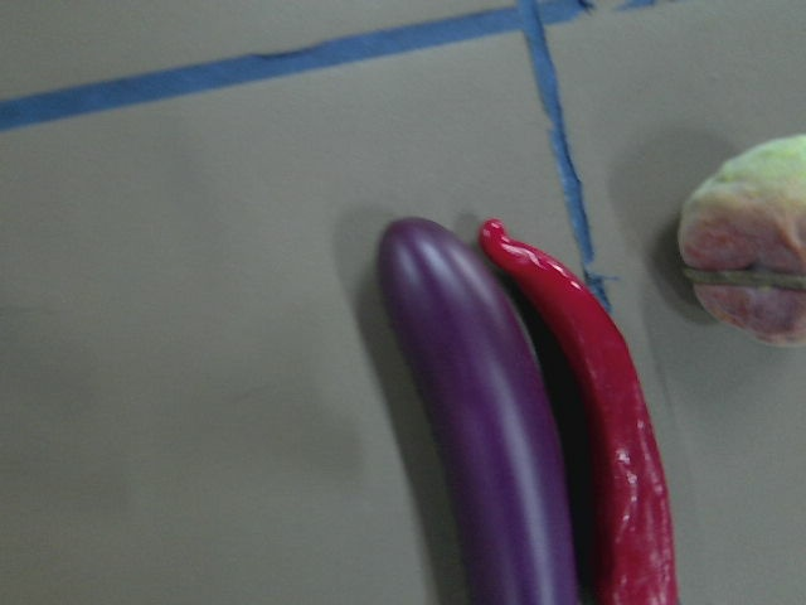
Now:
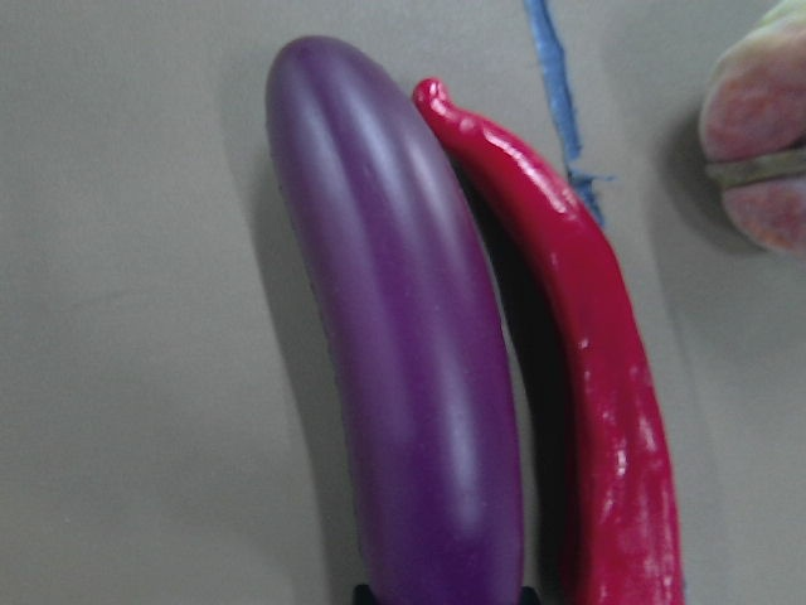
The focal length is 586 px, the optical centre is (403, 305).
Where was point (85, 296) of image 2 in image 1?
[244, 392]
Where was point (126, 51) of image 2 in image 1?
[263, 204]
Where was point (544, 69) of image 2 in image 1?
[567, 198]
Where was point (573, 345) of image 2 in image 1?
[598, 408]
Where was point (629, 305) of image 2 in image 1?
[636, 380]
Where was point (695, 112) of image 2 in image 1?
[675, 223]
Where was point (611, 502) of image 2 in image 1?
[627, 517]
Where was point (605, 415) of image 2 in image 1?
[622, 457]
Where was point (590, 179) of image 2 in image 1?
[601, 279]
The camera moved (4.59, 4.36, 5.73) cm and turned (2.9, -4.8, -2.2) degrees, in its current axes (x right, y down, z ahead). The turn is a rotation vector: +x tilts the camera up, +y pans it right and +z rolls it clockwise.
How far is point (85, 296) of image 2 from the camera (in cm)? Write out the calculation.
In image 1: (244, 392)
Lens distortion: small
Without the rotation = (244, 392) rotated by (-2.9, 4.8, 2.2) degrees = (291, 415)
Parallax in x = 291 - 85 = 206 px
Pixels from centre = 291 - 403 = -112 px
Depth = (focal length * move right - pixels from centre * move ahead) / parallax = (586 * 4.59 - (-112) * 5.73) / 206 = (2689.74 - (-641.76)) / 206 = 3331.5 / 206 = 16.2 cm
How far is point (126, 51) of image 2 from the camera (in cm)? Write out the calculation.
In image 1: (263, 204)
Lens distortion: small
Without the rotation = (263, 204) rotated by (-2.9, 4.8, 2.2) degrees = (318, 231)
Parallax in x = 318 - 126 = 192 px
Pixels from centre = 318 - 403 = -85 px
Depth = (focal length * move right - pixels from centre * move ahead) / parallax = (586 * 4.59 - (-85) * 5.73) / 192 = (2689.74 - (-487.05)) / 192 = 3176.79 / 192 = 16.5 cm
